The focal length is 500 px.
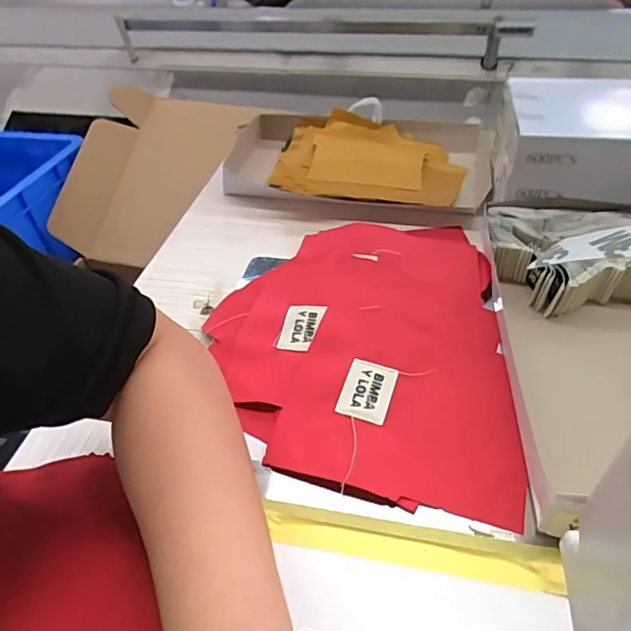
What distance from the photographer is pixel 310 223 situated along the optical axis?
0.570 meters

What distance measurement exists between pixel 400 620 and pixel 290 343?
203mm

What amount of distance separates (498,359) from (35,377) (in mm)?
321

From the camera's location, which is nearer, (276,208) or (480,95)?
(276,208)

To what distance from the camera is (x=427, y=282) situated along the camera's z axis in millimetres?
460

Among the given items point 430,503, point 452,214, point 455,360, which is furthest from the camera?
point 452,214

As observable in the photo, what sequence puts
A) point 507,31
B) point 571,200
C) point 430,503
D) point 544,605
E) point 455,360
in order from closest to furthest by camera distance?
point 544,605, point 430,503, point 455,360, point 571,200, point 507,31

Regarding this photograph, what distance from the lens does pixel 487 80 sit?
1113mm

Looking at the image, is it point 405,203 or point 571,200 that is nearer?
point 571,200

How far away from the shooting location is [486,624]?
26.0 centimetres

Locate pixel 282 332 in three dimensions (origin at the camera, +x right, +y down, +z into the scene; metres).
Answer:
(-0.027, 0.014, 0.406)

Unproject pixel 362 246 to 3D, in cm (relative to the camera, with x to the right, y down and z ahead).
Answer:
(4.6, -6.8, 49.0)

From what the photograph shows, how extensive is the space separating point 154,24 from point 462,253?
0.952 meters

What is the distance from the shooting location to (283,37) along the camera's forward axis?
110.9 cm

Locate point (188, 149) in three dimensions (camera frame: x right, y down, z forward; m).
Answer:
(-0.207, -0.271, 0.819)

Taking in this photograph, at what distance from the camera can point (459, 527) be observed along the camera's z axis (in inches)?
11.72

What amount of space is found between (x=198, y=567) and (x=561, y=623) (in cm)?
19.0

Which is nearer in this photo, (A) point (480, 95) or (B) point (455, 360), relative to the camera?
(B) point (455, 360)

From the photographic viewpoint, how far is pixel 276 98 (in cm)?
108.2

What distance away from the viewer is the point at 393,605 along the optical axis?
0.881ft

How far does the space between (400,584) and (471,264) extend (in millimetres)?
307

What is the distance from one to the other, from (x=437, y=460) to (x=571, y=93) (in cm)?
46.5

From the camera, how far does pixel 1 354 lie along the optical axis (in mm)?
220
